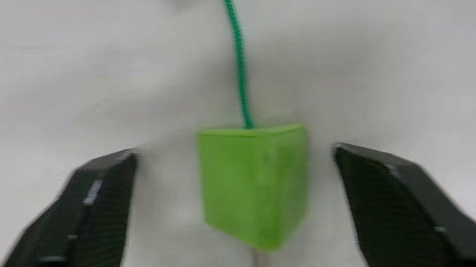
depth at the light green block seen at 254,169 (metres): 0.084
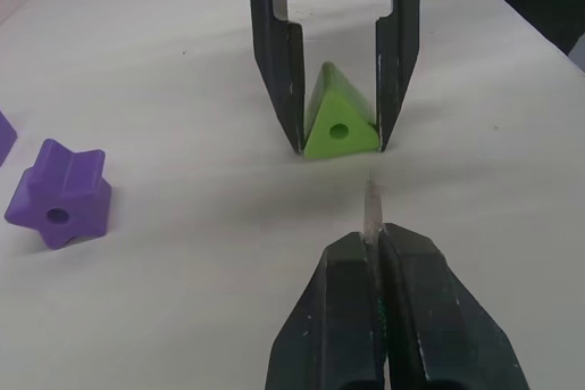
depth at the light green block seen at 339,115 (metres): 0.178
